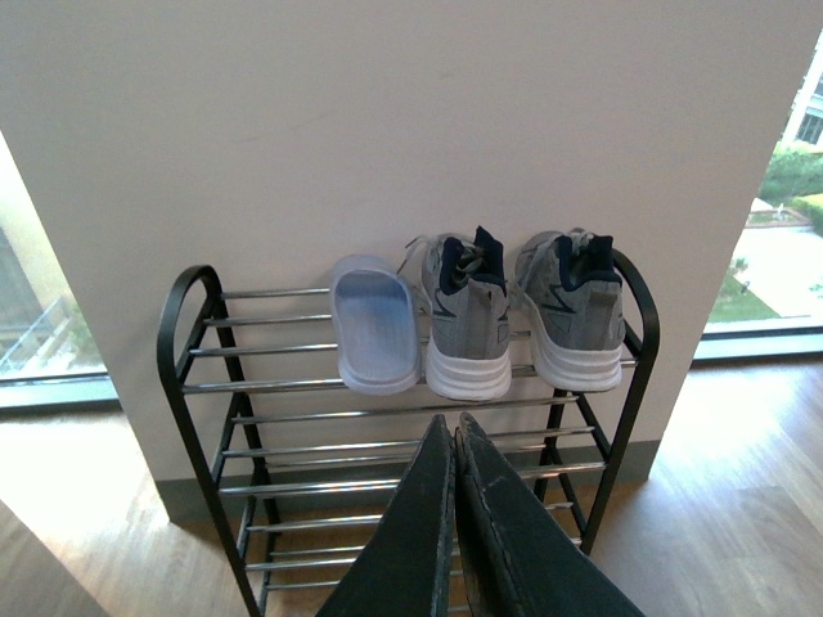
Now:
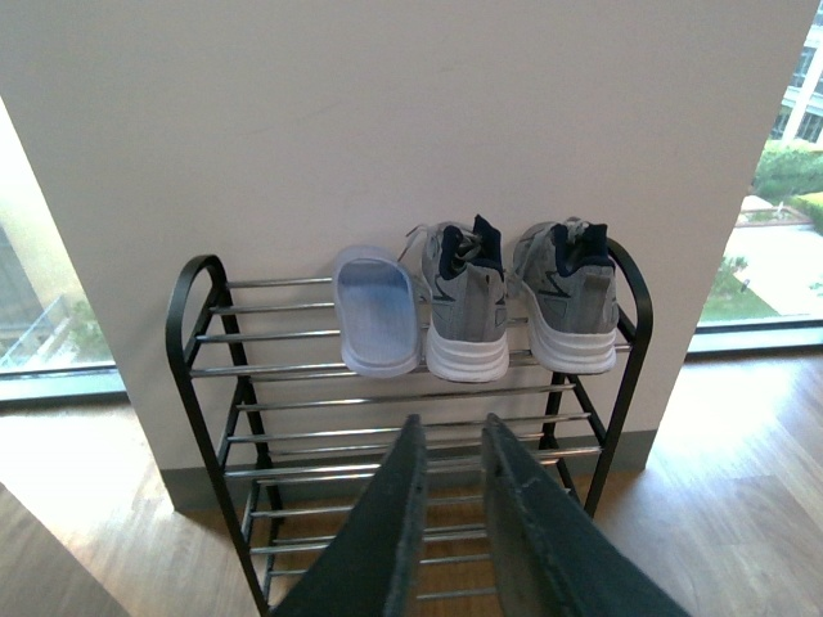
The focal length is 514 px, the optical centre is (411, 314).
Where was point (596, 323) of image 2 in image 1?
[601, 339]
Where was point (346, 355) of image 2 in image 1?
[343, 371]
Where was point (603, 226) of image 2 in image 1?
[609, 238]
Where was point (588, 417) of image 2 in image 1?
[591, 431]
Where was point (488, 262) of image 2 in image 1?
[490, 278]
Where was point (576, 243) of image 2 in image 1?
[581, 255]
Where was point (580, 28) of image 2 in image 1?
[585, 34]
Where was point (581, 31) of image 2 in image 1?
[586, 37]
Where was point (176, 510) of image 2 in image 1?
[172, 522]
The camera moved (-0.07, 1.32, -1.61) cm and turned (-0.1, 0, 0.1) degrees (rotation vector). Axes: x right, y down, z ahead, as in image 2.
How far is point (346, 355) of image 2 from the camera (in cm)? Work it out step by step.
Match in image 1: (343, 371)
Lens distortion: small
With the camera's turn undone = (343, 371) rotated by (0.1, 0, -0.1) degrees = (343, 370)
Shift in y = 370 - 355 = 15 px
Pixels from centre = 370 - 314 = 56 px
Depth = (focal length * move down - pixels from centre * move ahead) / shift = (514 * 1.32 - 56 * (-1.61)) / 15 = (678.48 - (-90.16)) / 15 = 768.64 / 15 = 51.2 cm
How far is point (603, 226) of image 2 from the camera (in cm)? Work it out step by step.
Match in image 1: (609, 238)
Lens distortion: small
With the camera's turn undone = (609, 238) rotated by (0.1, 0, -0.1) degrees = (609, 237)
Shift in y = 237 - 226 = 11 px
Pixels from centre = 237 - 314 = -77 px
Depth = (focal length * move down - pixels from centre * move ahead) / shift = (514 * 1.32 - (-77) * (-1.61)) / 11 = (678.48 - 123.97) / 11 = 554.51 / 11 = 50.4 cm
